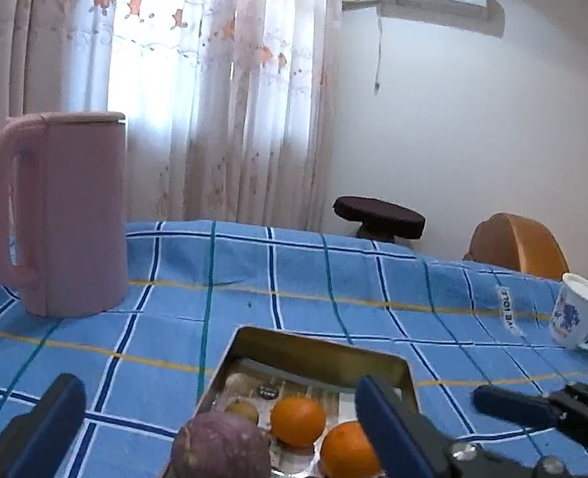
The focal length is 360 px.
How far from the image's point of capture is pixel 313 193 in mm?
2526

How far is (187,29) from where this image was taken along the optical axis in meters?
1.175

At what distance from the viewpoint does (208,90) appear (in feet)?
4.450

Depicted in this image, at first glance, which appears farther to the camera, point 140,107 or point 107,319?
point 140,107

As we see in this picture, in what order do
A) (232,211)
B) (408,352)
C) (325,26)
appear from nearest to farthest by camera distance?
(408,352)
(232,211)
(325,26)

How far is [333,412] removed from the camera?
10.59 inches

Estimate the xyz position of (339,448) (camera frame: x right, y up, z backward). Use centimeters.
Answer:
(3.4, -12.8, -19.7)

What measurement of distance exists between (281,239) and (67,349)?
0.313 m

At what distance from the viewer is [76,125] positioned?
280mm

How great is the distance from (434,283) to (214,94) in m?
1.192

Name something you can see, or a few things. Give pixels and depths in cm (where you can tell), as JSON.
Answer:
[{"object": "white mug", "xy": [577, 311]}, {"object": "stool", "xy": [378, 214], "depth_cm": 216.3}, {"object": "pink jug", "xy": [58, 217], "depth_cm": 29.3}, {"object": "large purple round fruit", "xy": [220, 458], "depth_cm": 12.9}, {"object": "rectangular tin tray", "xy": [259, 340], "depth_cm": 29.3}]

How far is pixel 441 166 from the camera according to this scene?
2.457 meters

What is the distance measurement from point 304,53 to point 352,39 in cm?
70.9

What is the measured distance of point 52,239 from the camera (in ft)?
0.964

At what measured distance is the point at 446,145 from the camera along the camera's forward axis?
241.1cm

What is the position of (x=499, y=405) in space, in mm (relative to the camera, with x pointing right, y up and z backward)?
(125, -89, -170)

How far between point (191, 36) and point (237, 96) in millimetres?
370

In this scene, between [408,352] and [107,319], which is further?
[408,352]
